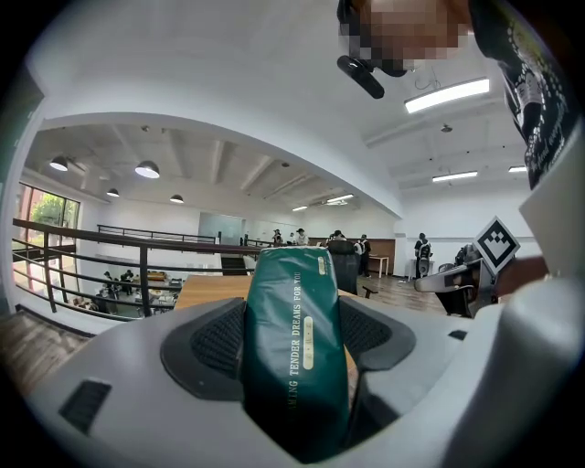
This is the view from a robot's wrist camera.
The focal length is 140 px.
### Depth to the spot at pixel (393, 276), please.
4.25 metres

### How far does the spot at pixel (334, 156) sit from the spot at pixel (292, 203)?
5.04 metres

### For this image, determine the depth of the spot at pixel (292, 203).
7.02 metres

